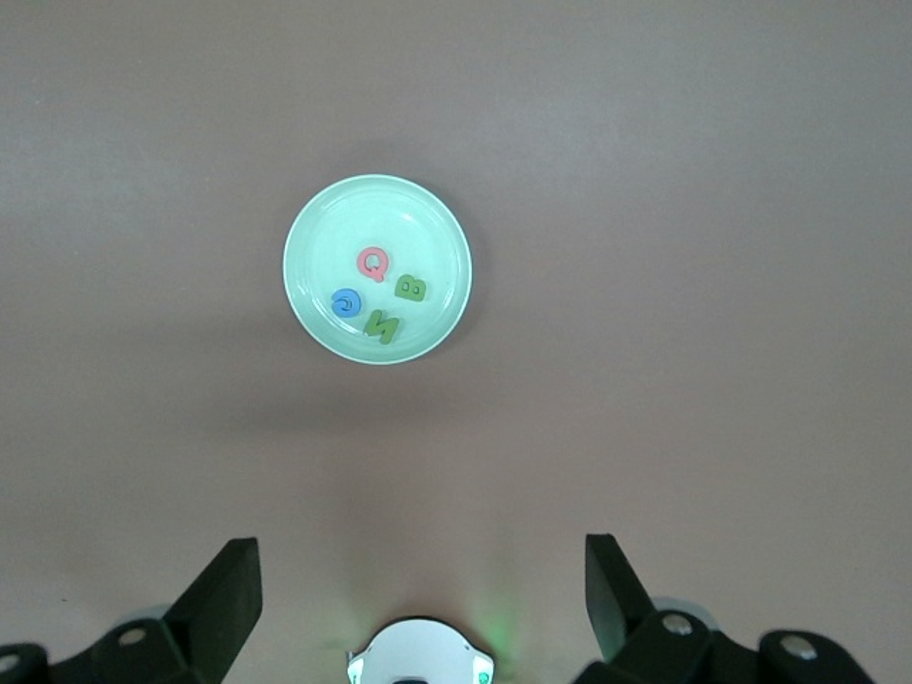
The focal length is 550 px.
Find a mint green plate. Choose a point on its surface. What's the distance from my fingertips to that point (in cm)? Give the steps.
Where the fingertips would meet: at (422, 545), depth: about 16.4 cm
Mint green plate: at (378, 260), depth: about 59.6 cm
Ahead = object depth - fingertip depth = 59.6 - 16.4 = 43.2 cm
Right of the fingertips: about -7.6 cm
Down from the fingertips: about -15.1 cm
Straight-line distance = sqrt(ahead^2 + right^2 + down^2) = sqrt(43.2^2 + (-7.6)^2 + (-15.1)^2) = 46.4 cm
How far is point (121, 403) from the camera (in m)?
0.646
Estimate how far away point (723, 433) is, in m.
0.635
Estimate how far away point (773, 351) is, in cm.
61.0
